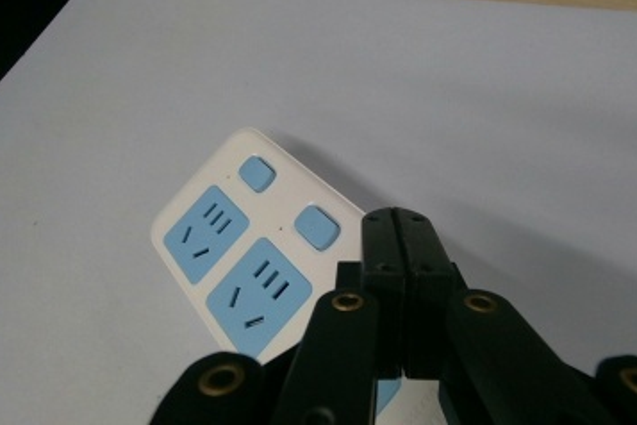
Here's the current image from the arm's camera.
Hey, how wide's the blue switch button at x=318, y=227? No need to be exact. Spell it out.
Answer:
One centimetre
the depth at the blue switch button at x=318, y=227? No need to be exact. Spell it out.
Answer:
Fourteen centimetres
